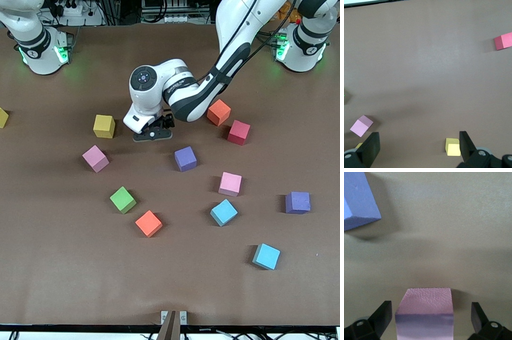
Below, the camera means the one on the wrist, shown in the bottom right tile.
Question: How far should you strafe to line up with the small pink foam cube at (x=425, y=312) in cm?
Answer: left by 0.4

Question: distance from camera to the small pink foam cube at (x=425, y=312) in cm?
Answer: 13.0

